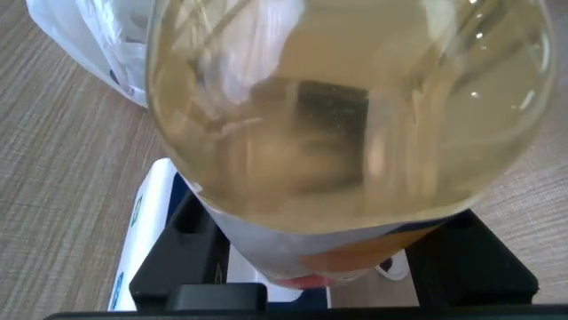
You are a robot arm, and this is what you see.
How far back from the lens is the surface at <385, 300>?
(A) 10 cm
(B) 15 cm
(C) 22 cm
(D) 34 cm
(C)
Between the surface at <138, 193> and the surface at <154, 197>, what's closest to the camera?
(A) the surface at <138, 193>
(B) the surface at <154, 197>
(B)
How far does the camera sit from the surface at <77, 70>?
(A) 9 cm
(B) 5 cm
(C) 15 cm
(D) 24 cm
(D)
Checking: how far is the surface at <146, 132> from my camera right now?
(A) 11 cm
(B) 27 cm
(C) 17 cm
(B)
The surface at <138, 193> is how far from the surface at <154, 197>?
(A) 10 cm
(B) 21 cm
(C) 5 cm
(C)
Now find how far the surface at <77, 70> is from the surface at <146, 132>.
(A) 4 cm
(B) 7 cm
(B)
